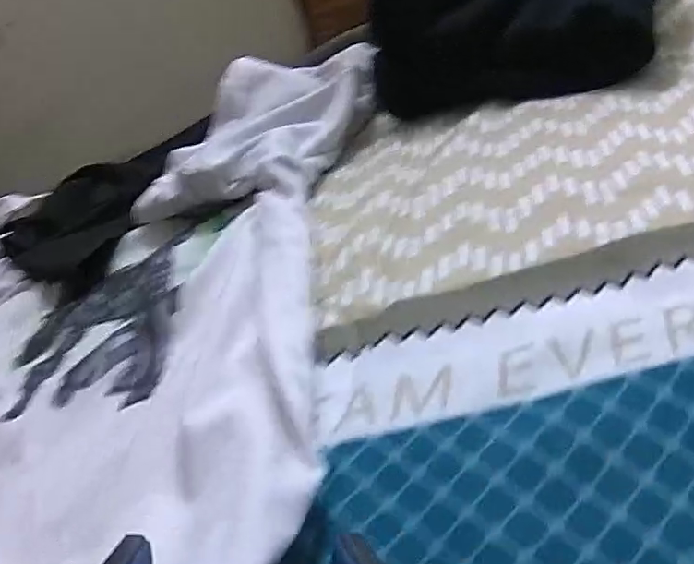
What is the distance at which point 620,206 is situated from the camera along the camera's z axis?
22.9 centimetres

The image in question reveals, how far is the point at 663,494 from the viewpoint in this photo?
0.140 m

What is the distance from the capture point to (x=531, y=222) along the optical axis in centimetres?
24.0

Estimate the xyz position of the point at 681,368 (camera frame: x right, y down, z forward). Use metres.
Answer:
(0.089, 0.019, 0.166)

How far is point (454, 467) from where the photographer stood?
172 millimetres

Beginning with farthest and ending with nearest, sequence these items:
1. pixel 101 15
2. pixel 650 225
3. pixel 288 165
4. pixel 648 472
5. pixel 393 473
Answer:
pixel 101 15, pixel 288 165, pixel 650 225, pixel 393 473, pixel 648 472

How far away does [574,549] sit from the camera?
0.138m

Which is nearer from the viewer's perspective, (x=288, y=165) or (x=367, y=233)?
(x=367, y=233)

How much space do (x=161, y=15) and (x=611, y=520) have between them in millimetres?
595

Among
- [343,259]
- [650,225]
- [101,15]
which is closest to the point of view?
[650,225]

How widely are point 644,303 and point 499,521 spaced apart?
0.080 metres

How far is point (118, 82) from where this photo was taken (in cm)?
64.1

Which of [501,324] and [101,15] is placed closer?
[501,324]

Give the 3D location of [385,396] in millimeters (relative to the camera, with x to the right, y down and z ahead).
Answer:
(12, 34, 205)

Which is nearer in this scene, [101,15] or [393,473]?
[393,473]

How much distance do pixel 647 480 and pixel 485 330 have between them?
76 mm

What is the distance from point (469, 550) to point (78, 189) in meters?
0.411

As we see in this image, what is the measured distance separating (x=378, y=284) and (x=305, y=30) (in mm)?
413

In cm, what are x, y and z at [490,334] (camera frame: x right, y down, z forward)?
(4.4, 1.5, 20.8)

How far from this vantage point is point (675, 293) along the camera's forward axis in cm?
18.8

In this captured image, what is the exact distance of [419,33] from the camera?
362 millimetres

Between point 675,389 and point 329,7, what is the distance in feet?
1.609

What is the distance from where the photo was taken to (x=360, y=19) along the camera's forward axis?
563 millimetres
